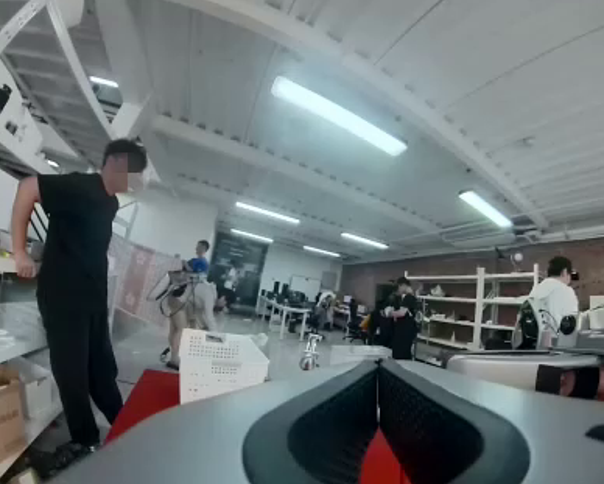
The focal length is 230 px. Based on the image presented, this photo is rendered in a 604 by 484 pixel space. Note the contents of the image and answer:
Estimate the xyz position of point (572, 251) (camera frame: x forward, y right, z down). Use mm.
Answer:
(2156, 4187, 154)

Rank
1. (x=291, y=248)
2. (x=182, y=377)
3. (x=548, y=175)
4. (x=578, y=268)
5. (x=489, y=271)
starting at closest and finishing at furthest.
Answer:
(x=182, y=377), (x=548, y=175), (x=578, y=268), (x=489, y=271), (x=291, y=248)

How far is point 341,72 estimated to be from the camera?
4.990ft

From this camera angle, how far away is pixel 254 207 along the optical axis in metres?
4.553

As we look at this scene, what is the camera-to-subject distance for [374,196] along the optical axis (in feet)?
12.588

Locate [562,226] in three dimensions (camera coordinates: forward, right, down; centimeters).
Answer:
(236.6, 423.8, -28.3)

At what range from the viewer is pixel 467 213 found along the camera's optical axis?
3.382 m

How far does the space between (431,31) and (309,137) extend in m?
1.837

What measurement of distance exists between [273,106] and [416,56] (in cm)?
154.1

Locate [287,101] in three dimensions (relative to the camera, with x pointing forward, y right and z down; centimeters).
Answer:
(228.4, -21.4, -142.2)

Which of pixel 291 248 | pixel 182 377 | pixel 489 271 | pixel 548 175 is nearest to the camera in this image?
pixel 182 377

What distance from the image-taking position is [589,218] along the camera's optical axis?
6.432 feet

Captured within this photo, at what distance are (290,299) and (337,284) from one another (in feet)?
4.249

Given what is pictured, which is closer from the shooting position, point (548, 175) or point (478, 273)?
point (548, 175)

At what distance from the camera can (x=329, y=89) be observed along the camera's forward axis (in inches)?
77.44

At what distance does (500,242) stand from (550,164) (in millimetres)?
2193

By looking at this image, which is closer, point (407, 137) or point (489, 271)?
point (407, 137)

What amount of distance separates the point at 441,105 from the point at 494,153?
36.50 inches

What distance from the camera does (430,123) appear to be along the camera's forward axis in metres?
1.695

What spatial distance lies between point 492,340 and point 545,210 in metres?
2.273

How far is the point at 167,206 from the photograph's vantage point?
5.691m

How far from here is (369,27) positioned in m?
1.266

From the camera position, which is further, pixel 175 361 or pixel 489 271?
pixel 489 271
